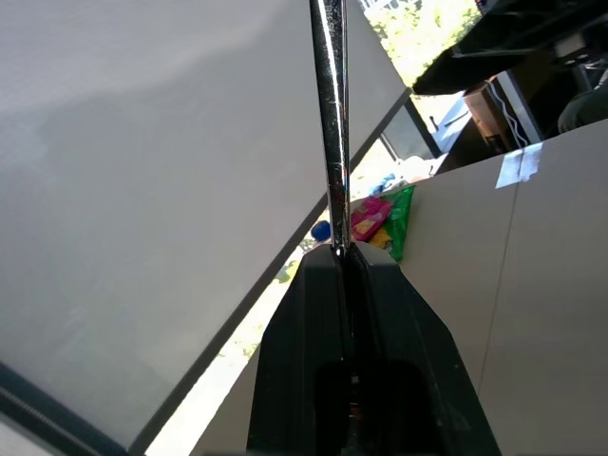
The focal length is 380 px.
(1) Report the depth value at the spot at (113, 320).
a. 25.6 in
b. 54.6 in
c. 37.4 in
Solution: a.
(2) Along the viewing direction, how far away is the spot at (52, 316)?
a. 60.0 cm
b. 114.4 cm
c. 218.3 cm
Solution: a.
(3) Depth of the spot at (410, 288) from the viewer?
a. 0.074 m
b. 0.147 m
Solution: a.
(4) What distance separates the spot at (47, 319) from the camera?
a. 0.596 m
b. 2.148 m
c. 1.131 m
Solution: a.
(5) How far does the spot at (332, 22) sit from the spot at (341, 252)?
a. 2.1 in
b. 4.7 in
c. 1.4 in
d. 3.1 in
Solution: a.
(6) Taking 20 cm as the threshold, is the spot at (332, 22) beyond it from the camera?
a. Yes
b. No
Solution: b.
